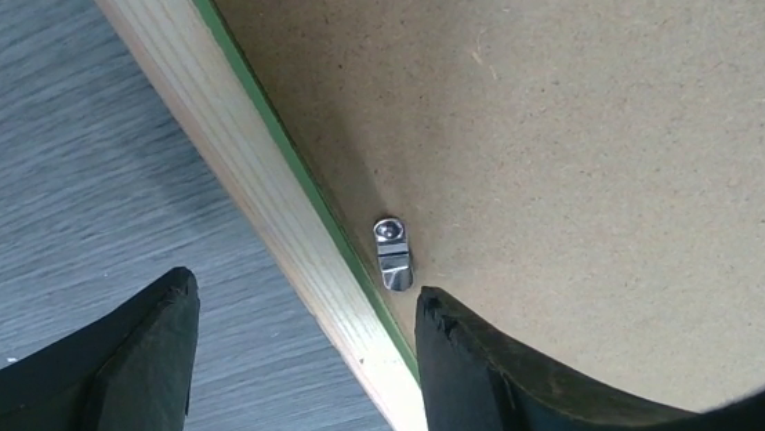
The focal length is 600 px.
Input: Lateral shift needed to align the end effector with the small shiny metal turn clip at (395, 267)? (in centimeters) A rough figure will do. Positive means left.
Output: -2
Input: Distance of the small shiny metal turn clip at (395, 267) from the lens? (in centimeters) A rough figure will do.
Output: 15
